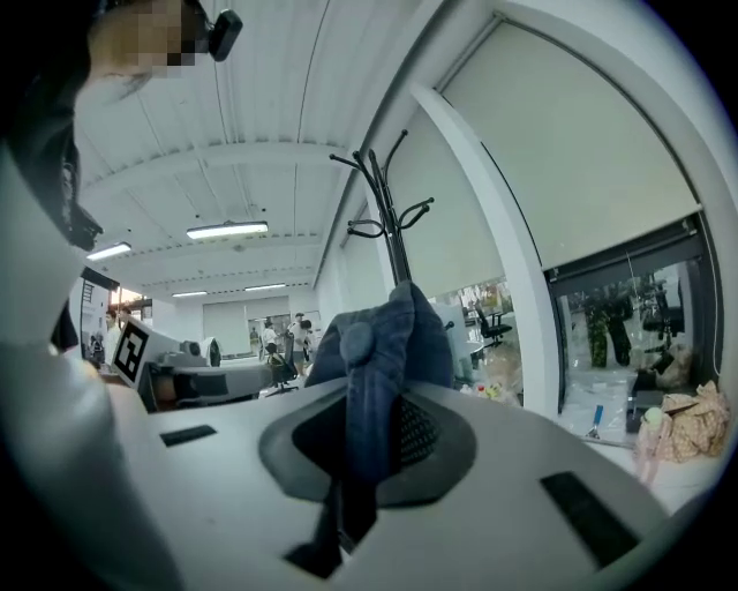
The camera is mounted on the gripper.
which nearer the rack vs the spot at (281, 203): the rack
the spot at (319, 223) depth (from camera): 2.94 m
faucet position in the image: can't see any faucet
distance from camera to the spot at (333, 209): 2.37 m
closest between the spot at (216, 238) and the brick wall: not visible
